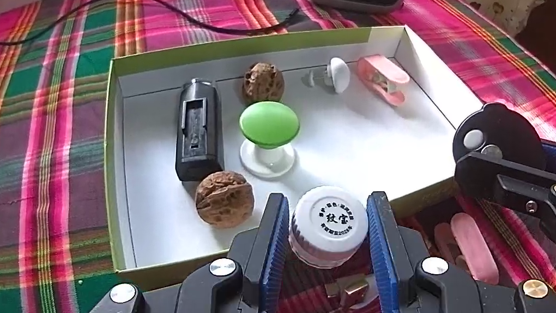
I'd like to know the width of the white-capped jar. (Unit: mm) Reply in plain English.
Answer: The white-capped jar is approximately 26 mm in width.
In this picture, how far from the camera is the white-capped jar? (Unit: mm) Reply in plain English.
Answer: Looking through the camera, the white-capped jar is about 110 mm away.
